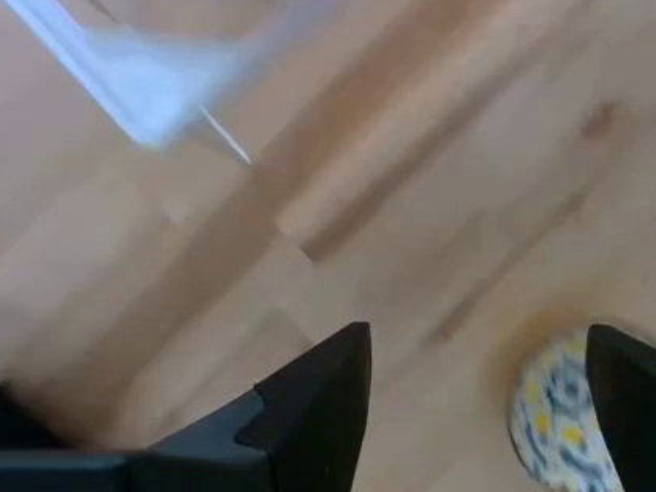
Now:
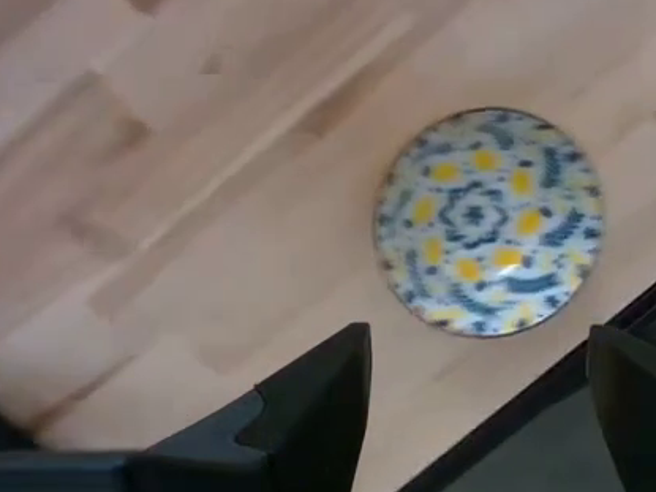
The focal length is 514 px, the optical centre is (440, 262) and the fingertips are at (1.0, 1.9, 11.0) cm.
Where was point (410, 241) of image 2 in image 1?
[527, 416]
